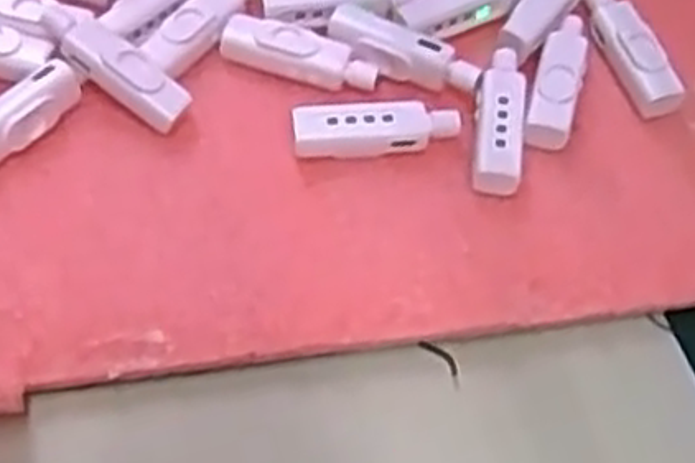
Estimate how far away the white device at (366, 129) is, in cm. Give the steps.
Edge pixels: (293, 134), (461, 125)
Actual span: about 5.7 cm
Span in the image = sqrt((461 - 293)^2 + (134 - 125)^2) = 168 px
Focal length: about 1110 px
Distance from the camera = focal length * actual span / span in the image = 1110 * 5.7 / 168 = 37.7 cm
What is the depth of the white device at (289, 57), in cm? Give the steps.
Edge pixels: (222, 30), (376, 78)
Actual span: about 5.7 cm
Span in the image = sqrt((376 - 222)^2 + (78 - 30)^2) = 161 px
Distance from the camera = focal length * actual span / span in the image = 1110 * 5.7 / 161 = 39.3 cm
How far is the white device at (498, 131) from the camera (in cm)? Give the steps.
Edge pixels: (504, 47), (495, 196)
Actual span: about 5.1 cm
Span in the image = sqrt((504 - 495)^2 + (196 - 47)^2) = 149 px
Distance from the camera = focal length * actual span / span in the image = 1110 * 5.1 / 149 = 38.0 cm
